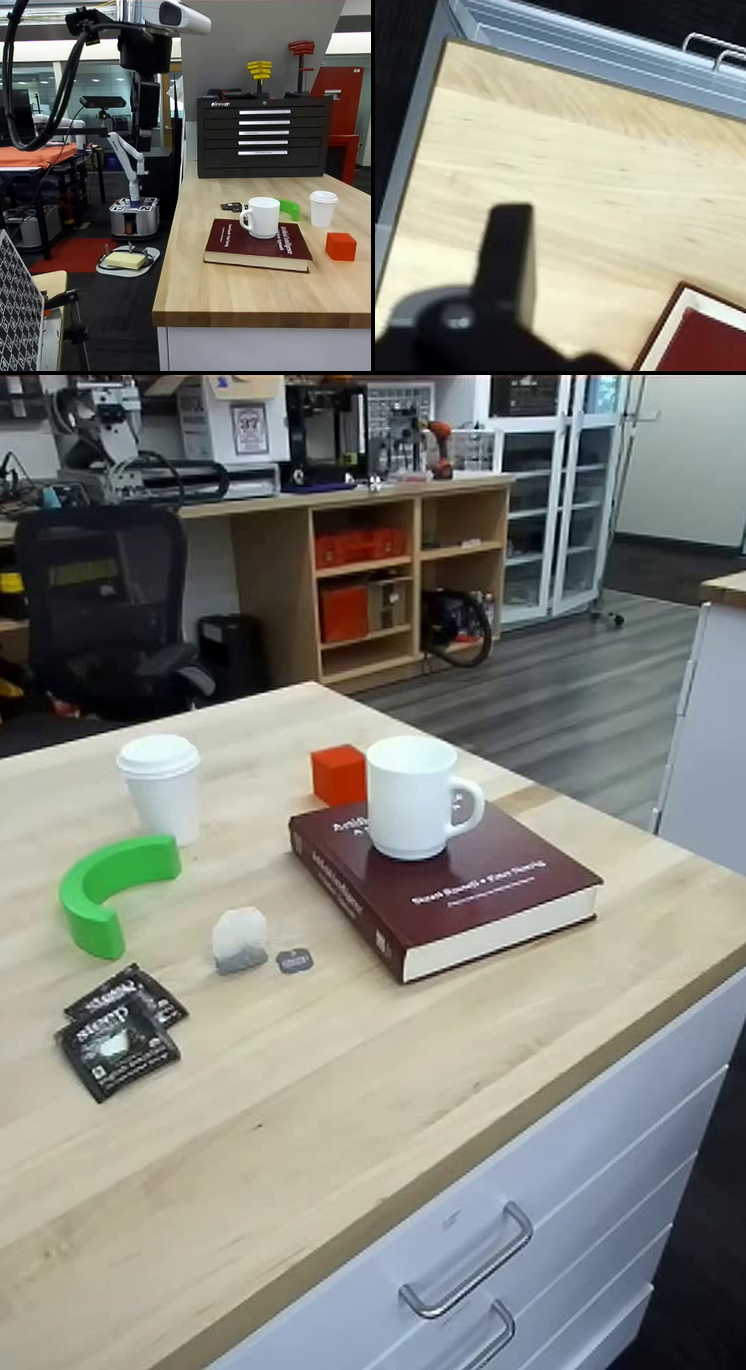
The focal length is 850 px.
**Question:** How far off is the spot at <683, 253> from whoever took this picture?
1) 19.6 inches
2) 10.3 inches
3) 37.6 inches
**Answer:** 1)

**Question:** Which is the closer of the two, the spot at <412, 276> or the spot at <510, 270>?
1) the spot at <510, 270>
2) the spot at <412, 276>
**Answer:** 1)

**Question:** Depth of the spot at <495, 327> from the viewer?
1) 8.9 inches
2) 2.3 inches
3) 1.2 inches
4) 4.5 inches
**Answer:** 4)

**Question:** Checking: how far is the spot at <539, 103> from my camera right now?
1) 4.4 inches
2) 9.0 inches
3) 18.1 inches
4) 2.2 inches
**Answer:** 3)

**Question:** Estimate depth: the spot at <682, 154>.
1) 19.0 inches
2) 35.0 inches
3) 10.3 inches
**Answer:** 1)

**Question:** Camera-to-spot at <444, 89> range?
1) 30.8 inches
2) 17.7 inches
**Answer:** 2)

